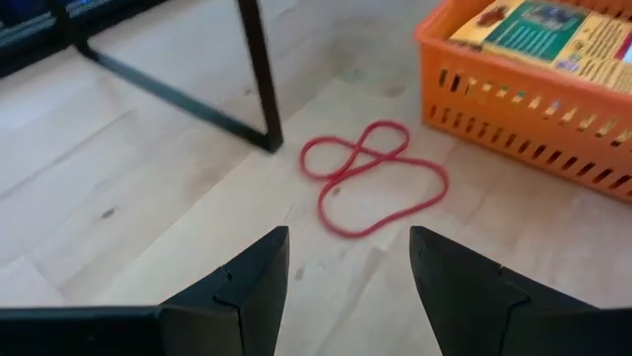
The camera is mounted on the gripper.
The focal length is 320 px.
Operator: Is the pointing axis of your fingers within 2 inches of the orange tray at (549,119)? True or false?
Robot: False.
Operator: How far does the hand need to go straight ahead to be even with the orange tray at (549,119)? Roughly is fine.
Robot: 5 centimeters.
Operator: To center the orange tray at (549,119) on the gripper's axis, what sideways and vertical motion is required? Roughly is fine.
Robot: Right 10 centimeters, up 3 centimeters.
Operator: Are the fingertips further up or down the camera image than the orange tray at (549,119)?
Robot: Down.
